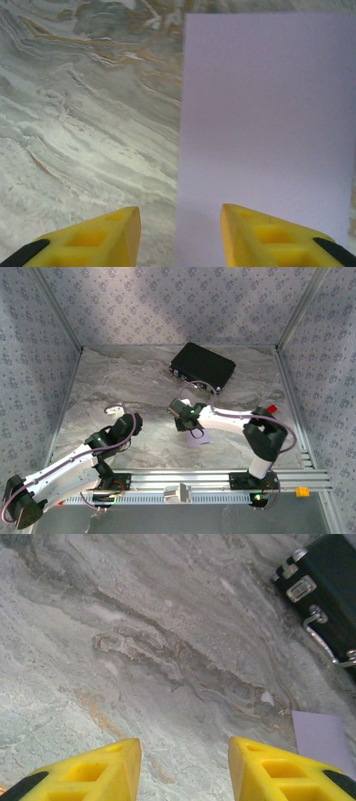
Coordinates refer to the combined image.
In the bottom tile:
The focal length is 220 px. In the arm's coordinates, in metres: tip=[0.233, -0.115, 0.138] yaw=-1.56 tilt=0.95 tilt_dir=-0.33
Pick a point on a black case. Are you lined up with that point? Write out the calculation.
Black case: at (328, 595)
Where the gripper would land, going straight down: (125, 759)
Gap right in the picture ≈ 0.271 m
Gap up in the picture ≈ 0.235 m
Picture right, in the arm's axes = (cos(yaw), sin(yaw)) = (cos(-1.56), sin(-1.56)) = (0.011, -1.000)
Picture up, in the arm's axes = (-sin(yaw), cos(yaw)) = (1.000, 0.011)
Move = gap right × picture right + gap up × picture up = 0.271 × (0.011, -1.000) + 0.235 × (1.000, 0.011) = (0.238, -0.268) m
New position = tip + move = (0.233, -0.115) + (0.238, -0.268) = (0.471, -0.383) m
Distance to move = √(0.238² + (-0.268)²) = 0.358 m
Lined up (within 0.02 m)? 0.358 ≥ 0.02, so no
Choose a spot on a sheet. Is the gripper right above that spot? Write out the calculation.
Sheet: at (323, 740)
Where the gripper would land, going straight down: (125, 759)
Gap right in the picture ≈ 0.268 m
Gap up in the picture ≈ 0.029 m
Picture right, in the arm's axes = (cos(yaw), sin(yaw)) = (cos(-1.56), sin(-1.56)) = (0.011, -1.000)
Picture up, in the arm's axes = (-sin(yaw), cos(yaw)) = (1.000, 0.011)
Move = gap right × picture right + gap up × picture up = 0.268 × (0.011, -1.000) + 0.029 × (1.000, 0.011) = (0.032, -0.268) m
New position = tip + move = (0.233, -0.115) + (0.032, -0.268) = (0.265, -0.383) m
Distance to move = √(0.032² + (-0.268)²) = 0.270 m
Lined up (within 0.02 m)? 0.270 ≥ 0.02, so no
